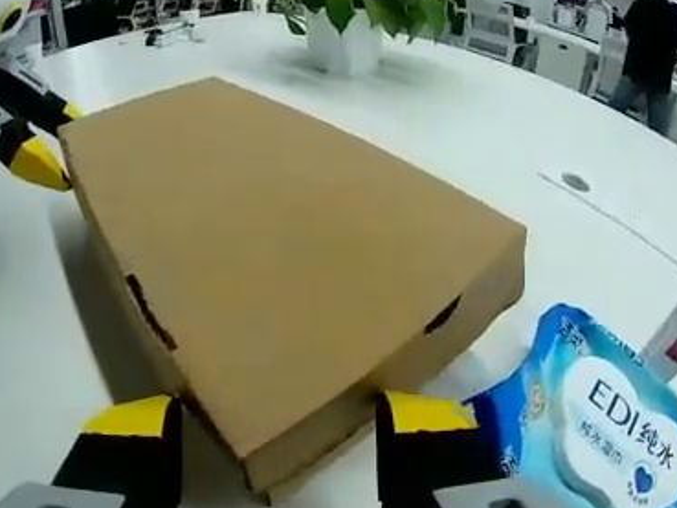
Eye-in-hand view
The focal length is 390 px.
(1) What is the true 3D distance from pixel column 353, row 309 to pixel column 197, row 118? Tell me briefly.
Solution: Approximately 18.6 centimetres.
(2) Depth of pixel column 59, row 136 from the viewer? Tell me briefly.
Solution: 22.3 centimetres or so.
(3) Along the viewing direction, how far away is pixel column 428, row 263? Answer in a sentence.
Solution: It's 14.0 centimetres away.
